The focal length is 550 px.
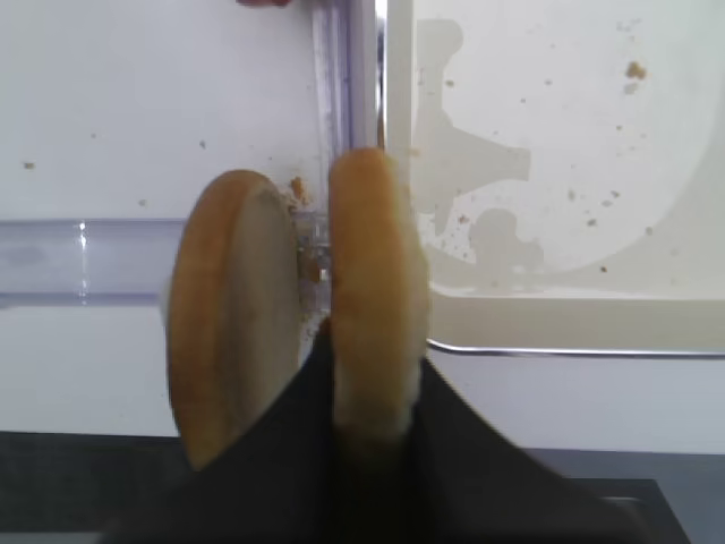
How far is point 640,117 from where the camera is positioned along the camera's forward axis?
18.5 centimetres

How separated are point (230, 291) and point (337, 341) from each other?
0.061 metres

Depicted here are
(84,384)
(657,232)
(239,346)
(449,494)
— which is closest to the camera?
(449,494)

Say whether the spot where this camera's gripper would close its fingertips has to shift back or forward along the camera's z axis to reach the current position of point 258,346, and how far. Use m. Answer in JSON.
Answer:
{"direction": "forward", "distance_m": 0.030}

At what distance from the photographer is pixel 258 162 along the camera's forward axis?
200 millimetres

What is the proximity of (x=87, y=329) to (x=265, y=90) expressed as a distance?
124 mm

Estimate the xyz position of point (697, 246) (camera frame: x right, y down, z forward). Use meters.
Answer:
(0.118, 0.000, 0.199)

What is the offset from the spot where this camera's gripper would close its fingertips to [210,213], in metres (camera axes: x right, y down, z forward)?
(-0.038, -0.036, 0.013)

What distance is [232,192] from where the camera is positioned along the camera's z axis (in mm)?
143

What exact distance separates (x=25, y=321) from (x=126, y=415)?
0.188ft

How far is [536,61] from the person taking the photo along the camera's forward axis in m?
0.181

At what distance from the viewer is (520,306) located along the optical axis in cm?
20.9

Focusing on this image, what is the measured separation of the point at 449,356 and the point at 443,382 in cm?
13.3

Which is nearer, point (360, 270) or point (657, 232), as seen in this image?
point (360, 270)

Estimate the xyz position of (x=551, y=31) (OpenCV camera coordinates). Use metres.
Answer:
(0.059, -0.068, 0.177)

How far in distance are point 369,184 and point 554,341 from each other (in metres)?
0.136

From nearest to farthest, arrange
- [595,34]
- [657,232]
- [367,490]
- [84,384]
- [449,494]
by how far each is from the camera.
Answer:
[449,494]
[367,490]
[595,34]
[657,232]
[84,384]

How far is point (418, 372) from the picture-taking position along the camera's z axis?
0.094m

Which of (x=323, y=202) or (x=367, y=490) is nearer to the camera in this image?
(x=367, y=490)

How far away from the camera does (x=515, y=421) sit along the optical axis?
0.762 ft

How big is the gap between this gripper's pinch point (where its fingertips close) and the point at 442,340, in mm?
78

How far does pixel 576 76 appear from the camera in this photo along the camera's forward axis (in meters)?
0.182

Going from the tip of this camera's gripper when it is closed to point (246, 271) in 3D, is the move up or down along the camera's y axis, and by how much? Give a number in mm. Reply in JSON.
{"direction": "up", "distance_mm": 21}

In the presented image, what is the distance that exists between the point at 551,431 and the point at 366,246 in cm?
19.2

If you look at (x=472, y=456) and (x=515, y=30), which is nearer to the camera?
(x=472, y=456)

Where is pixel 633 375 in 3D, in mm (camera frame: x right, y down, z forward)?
(107, 52, 221)

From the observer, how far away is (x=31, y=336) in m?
0.232
